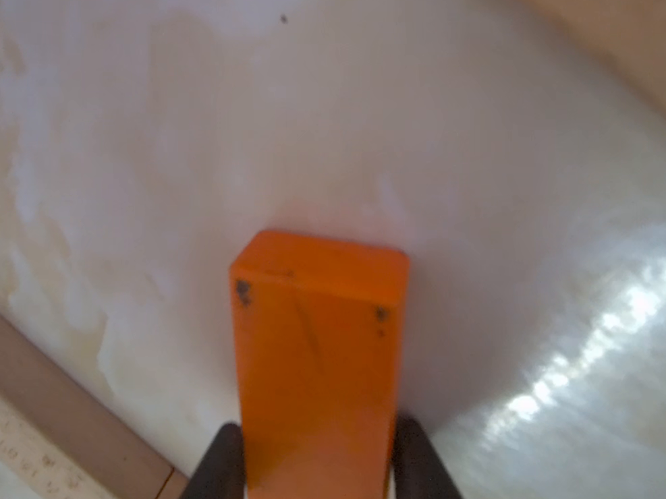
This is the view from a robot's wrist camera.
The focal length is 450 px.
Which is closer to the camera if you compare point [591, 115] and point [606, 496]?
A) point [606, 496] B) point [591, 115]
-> B)
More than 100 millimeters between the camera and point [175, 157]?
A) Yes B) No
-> B)
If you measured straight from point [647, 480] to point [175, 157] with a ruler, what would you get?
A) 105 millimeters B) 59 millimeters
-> A)
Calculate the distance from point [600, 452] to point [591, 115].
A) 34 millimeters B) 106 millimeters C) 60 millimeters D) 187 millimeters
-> C)
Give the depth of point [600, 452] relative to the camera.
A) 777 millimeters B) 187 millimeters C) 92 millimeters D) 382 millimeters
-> C)
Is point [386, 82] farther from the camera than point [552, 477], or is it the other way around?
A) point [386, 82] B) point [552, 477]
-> B)
